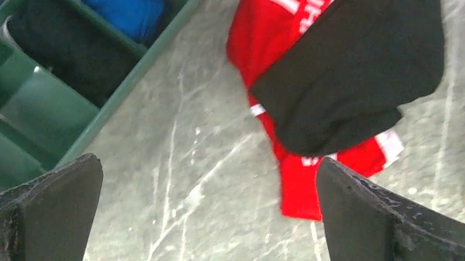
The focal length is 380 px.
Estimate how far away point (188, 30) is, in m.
0.384
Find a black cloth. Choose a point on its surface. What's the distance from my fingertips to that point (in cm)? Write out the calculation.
Where the fingertips would meet: at (206, 162), depth ~ 14.9 cm
Black cloth: at (363, 63), depth ~ 37.0 cm
Ahead = object depth - fingertip depth = 37.0 - 14.9 = 22.1 cm
Right of the fingertips ~ 14.5 cm
Down from the fingertips ~ -7.1 cm
Total distance = sqrt(ahead**2 + right**2 + down**2) = sqrt(22.1**2 + 14.5**2 + (-7.1)**2) = 27.4 cm
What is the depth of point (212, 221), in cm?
36.8
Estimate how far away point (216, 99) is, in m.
0.381
